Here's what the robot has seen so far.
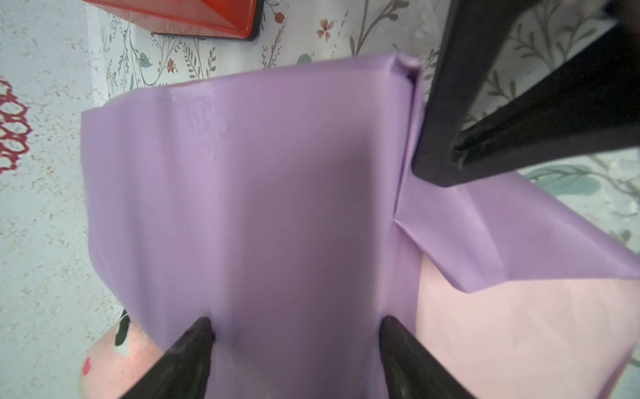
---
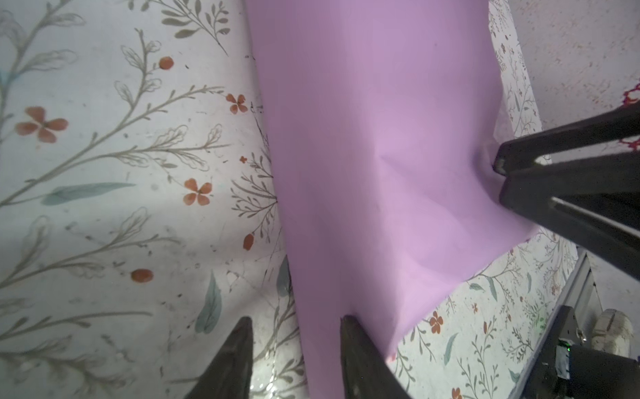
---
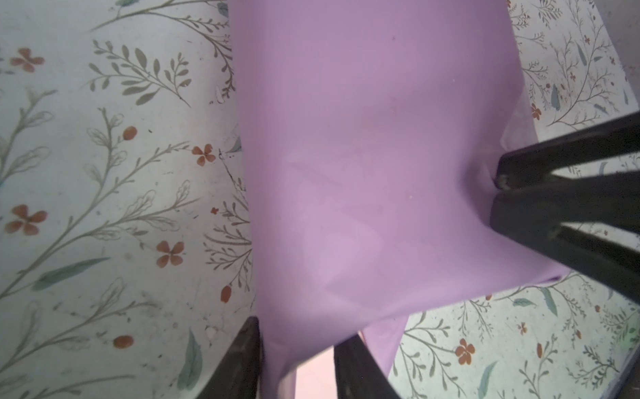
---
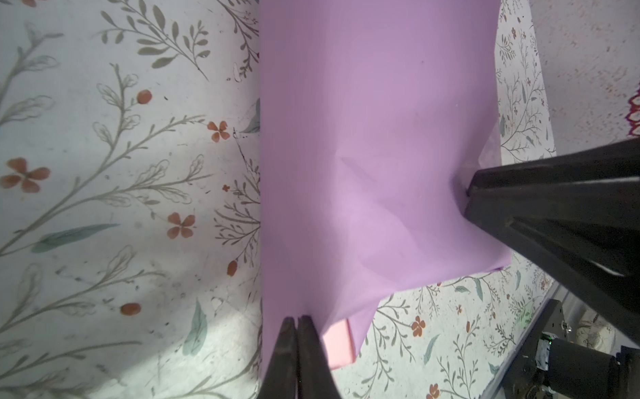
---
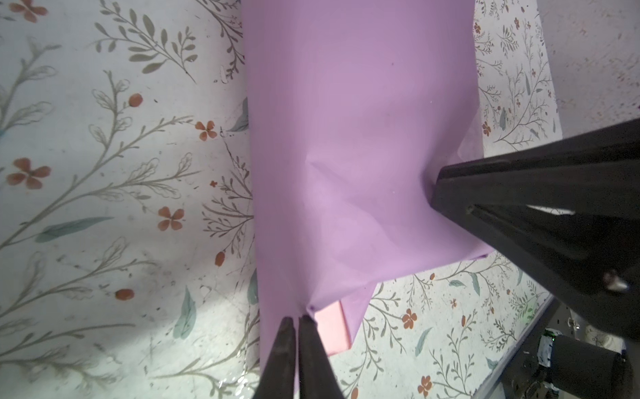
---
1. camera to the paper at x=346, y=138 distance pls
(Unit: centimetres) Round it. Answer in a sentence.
The paper at x=346, y=138 has a depth from the camera of 10 cm.
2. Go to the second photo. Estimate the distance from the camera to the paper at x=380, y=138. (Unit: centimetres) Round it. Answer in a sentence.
The distance from the camera to the paper at x=380, y=138 is 8 cm.
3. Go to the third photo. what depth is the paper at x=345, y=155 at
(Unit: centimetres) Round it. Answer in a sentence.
Looking through the camera, the paper at x=345, y=155 is about 7 cm away.
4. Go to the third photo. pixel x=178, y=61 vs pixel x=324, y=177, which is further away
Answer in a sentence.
Of pixel x=178, y=61 and pixel x=324, y=177, the more distant from the viewpoint is pixel x=178, y=61.
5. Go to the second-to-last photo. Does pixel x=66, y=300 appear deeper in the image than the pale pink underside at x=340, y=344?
no
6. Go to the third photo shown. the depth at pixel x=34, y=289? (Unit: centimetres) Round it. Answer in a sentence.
In camera coordinates, pixel x=34, y=289 has a depth of 9 cm.
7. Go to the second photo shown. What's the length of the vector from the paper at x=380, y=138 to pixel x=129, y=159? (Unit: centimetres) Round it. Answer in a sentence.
The direct distance between the paper at x=380, y=138 and pixel x=129, y=159 works out to 11 cm.
